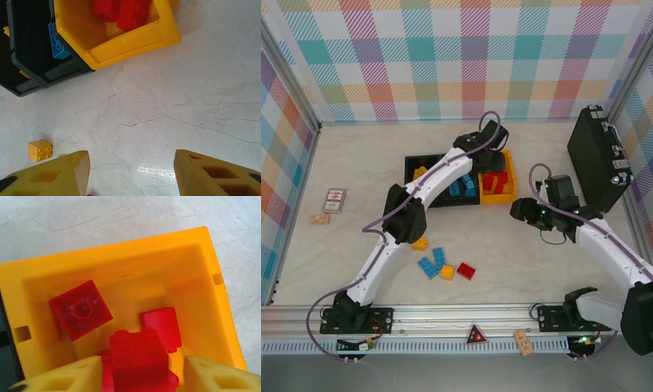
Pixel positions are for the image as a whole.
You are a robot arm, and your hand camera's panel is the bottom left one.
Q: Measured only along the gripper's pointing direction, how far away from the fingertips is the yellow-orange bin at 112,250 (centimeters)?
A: About 3.0 cm, forward only.
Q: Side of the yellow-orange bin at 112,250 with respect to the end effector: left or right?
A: That's left.
